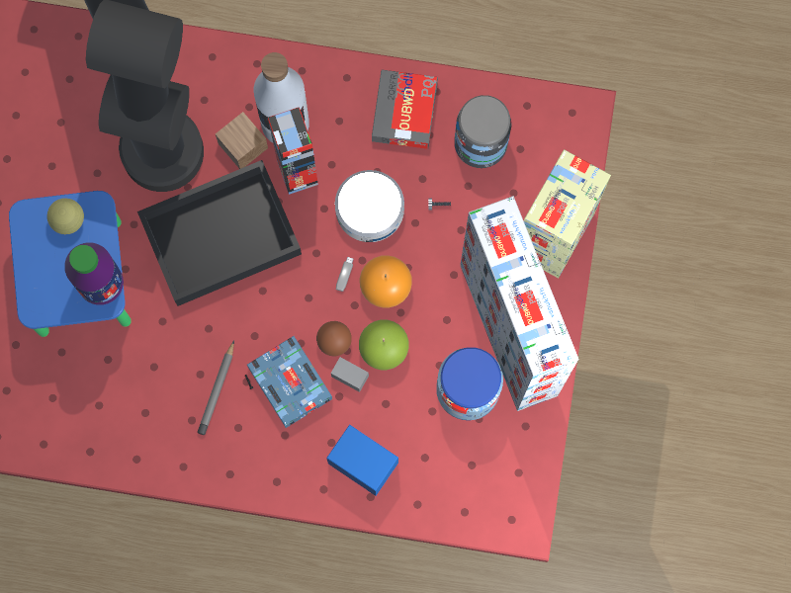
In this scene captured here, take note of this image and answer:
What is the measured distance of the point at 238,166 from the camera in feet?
7.897

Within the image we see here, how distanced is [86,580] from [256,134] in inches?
42.04

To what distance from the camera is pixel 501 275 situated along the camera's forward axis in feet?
6.929

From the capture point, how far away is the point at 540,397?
231.0cm

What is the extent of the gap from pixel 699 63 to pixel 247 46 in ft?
3.711

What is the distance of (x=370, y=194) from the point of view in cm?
237.6

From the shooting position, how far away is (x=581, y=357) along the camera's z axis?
322.7 cm

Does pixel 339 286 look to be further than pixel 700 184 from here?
No

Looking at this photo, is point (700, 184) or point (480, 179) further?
point (700, 184)

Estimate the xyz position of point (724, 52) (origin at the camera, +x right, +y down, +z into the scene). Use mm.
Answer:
(564, -418, 3332)

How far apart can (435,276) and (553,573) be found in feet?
3.031

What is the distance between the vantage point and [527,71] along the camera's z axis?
3325mm

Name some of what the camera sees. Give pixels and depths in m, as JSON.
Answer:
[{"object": "can", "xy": [369, 206], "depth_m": 2.373}, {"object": "bottle", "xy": [278, 91], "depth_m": 2.249}]

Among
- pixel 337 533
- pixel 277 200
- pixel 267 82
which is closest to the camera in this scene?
pixel 267 82

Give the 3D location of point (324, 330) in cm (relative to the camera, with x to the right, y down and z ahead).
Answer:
(-8.5, 4.1, 233.8)

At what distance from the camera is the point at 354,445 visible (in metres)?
2.285

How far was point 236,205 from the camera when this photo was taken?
2.406 metres

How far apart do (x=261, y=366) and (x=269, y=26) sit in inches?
44.98
